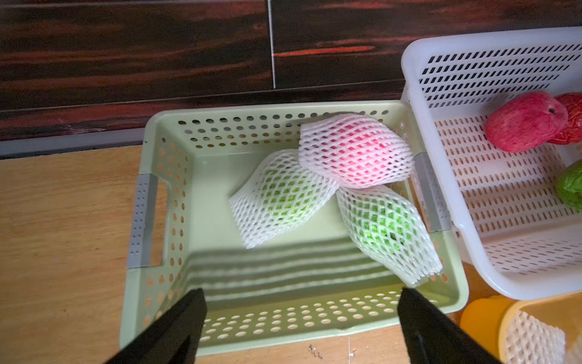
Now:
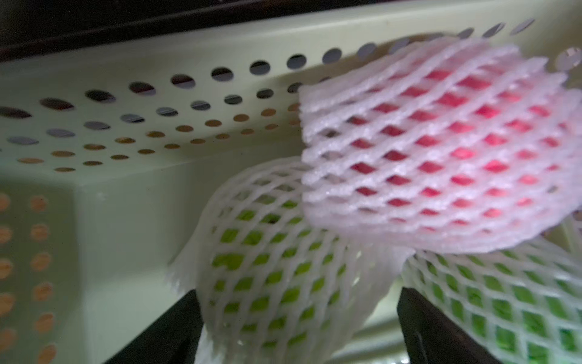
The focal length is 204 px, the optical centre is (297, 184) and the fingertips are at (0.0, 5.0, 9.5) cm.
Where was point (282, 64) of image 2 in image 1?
[296, 116]
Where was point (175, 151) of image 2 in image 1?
[245, 145]
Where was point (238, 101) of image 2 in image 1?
[278, 126]
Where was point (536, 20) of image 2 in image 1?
[389, 111]
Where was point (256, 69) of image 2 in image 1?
[287, 116]
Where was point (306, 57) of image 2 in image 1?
[304, 114]
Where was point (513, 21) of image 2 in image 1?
[380, 110]
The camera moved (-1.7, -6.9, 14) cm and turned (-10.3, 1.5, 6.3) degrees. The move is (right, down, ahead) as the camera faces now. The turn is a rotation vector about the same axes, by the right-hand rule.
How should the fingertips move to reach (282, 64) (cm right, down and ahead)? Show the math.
Same point in image 1: (296, 116)
Lens distortion: small
Corrected for the turn = (296, 116) rotated by (10.3, -1.5, -6.3) degrees = (280, 73)
Parallax in y = 73 − 64 = 9 px, too small to triangulate
Estimated depth ≈ 7.8 cm
Right of the camera ≈ -0.6 cm
Down from the camera ≈ -4.3 cm
From the fingertips = (right, down, depth) − fingertips = (-0.6, -4.3, 7.8) − (0.0, 5.0, 9.5) = (-0.6, -9.3, -1.7) cm
Between the fingers? no
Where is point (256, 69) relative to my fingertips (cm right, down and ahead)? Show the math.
Same point in image 1: (287, 116)
Lens distortion: small, but non-square pixels can throw off triangulation
Estimated depth ≈ 7.9 cm
Right of the camera ≈ -1.6 cm
Down from the camera ≈ -4.2 cm
From the fingertips = (right, down, depth) − fingertips = (-1.6, -4.2, 7.9) − (0.0, 5.0, 9.5) = (-1.6, -9.2, -1.6) cm
Between the fingers? no
